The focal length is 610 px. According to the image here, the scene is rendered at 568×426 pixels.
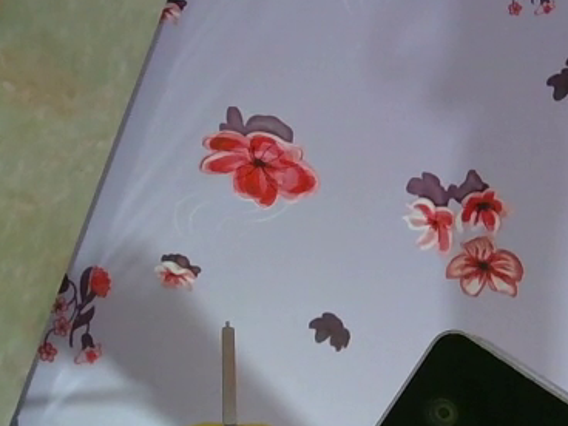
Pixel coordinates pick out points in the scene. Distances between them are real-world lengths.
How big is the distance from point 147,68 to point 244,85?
102mm

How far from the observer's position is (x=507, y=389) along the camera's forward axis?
0.156 metres

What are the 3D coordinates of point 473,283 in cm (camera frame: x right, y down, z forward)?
(18.2, 6.9, 60.9)

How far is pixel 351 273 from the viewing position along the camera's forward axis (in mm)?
613

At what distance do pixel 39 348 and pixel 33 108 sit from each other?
319 millimetres

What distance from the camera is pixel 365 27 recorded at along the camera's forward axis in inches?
24.09

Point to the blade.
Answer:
(227, 377)

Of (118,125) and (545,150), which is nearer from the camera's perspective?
(118,125)

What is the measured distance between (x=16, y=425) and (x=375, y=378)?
1.253 ft

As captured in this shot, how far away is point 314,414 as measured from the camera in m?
0.613

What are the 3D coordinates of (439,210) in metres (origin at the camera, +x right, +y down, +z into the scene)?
(0.150, -0.002, 0.610)

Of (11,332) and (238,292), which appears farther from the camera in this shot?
(238,292)

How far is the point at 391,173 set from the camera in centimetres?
61.2

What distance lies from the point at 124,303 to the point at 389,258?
27.4 centimetres

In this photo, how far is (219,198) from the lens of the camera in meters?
0.616

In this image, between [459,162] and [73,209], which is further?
[459,162]

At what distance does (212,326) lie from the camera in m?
0.616

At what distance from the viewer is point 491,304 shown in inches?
23.95
